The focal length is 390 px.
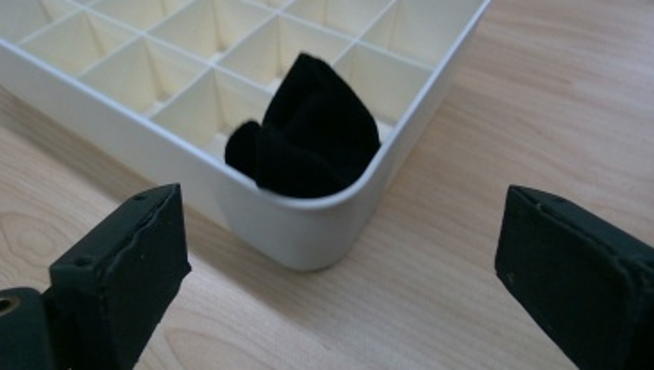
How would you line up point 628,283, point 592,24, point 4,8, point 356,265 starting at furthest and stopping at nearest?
1. point 592,24
2. point 4,8
3. point 356,265
4. point 628,283

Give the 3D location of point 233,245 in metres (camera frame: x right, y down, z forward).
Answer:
(-0.050, 0.032, 0.205)

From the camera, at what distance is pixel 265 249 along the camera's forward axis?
0.626 feet

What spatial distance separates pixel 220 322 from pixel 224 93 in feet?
0.416

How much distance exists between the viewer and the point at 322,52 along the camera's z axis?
247 millimetres

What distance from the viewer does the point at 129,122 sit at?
15.5 cm

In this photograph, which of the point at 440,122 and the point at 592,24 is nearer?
the point at 440,122

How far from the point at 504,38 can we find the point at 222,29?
0.733 feet

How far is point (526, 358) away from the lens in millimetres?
180

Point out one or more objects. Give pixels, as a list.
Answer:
- white tray [427,79]
- black cloth [308,140]

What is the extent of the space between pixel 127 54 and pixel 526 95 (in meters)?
0.265

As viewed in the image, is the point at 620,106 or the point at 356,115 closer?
the point at 356,115

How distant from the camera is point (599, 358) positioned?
69mm

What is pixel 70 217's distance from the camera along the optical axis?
212mm

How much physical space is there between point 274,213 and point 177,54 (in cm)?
13.7

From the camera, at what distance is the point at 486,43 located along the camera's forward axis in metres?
0.313

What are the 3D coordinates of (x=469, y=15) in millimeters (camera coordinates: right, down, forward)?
(87, -105, 242)

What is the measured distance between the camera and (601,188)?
0.766ft
